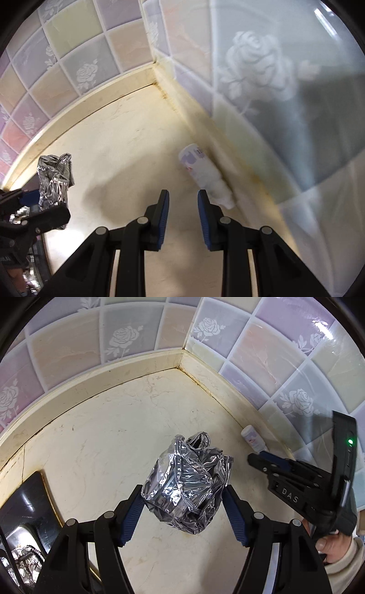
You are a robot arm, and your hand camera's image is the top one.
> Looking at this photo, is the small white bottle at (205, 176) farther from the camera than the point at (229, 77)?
Yep.
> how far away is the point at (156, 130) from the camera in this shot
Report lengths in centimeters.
20.0 centimeters.
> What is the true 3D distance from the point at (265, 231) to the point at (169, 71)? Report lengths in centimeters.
23.2 centimeters.
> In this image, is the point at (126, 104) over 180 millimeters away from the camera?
Yep.
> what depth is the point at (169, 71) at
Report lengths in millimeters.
192 millimeters.
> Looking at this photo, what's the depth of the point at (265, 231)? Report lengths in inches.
2.4 inches.
